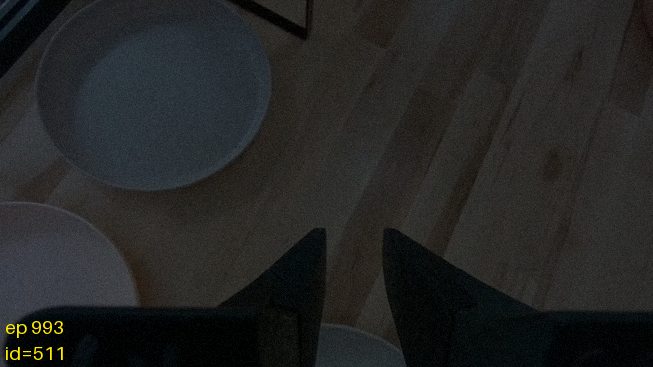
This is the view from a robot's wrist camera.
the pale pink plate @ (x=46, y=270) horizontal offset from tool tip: Left by 228 millimeters
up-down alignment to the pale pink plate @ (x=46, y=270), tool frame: Down by 92 millimeters
